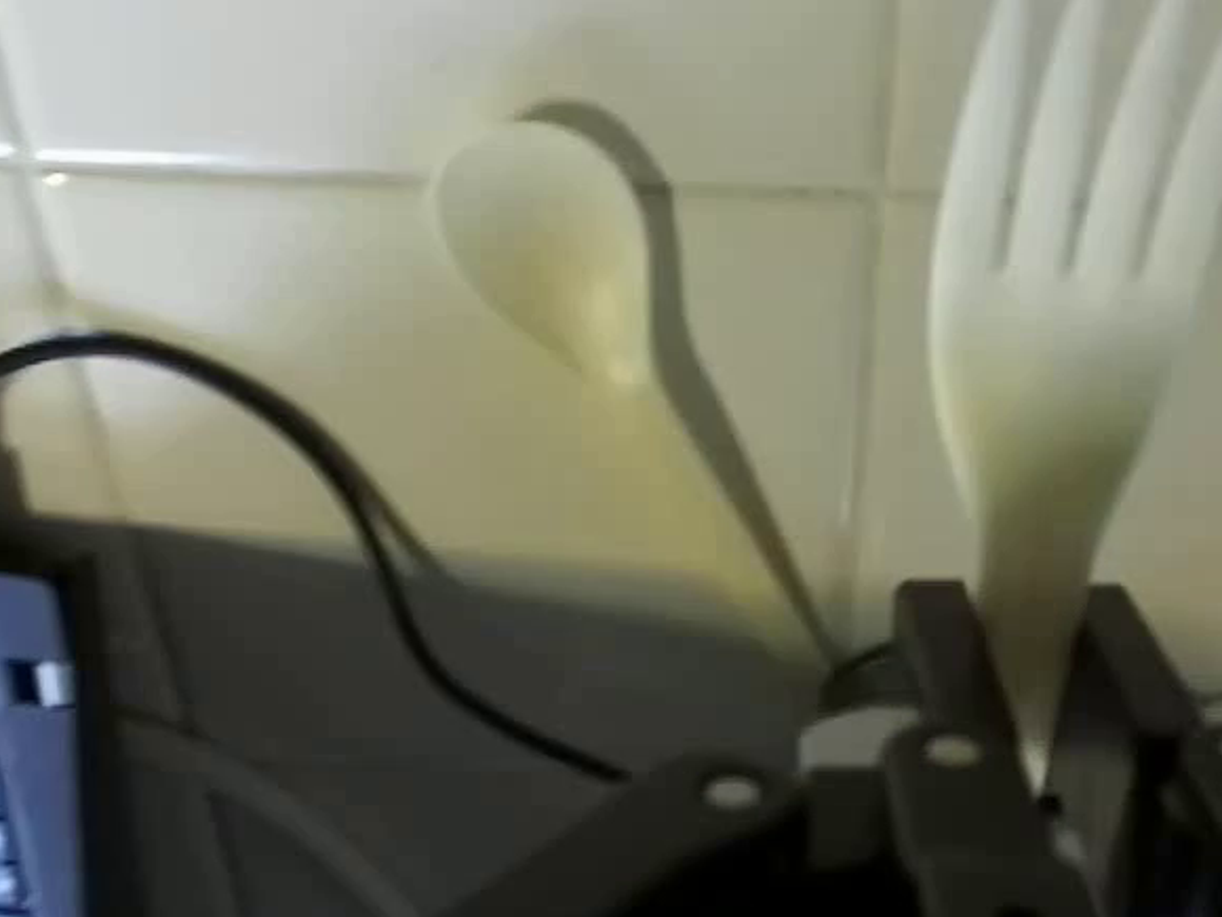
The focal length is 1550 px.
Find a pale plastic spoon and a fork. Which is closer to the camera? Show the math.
Pale plastic spoon: pixel (534, 205), depth ≈ 27.3 cm
Fork: pixel (1058, 294), depth ≈ 16.2 cm
Comparison: 16.2 < 27.3
Answer: fork
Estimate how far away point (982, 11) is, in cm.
25.7
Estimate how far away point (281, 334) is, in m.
0.300
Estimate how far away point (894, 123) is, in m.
0.269
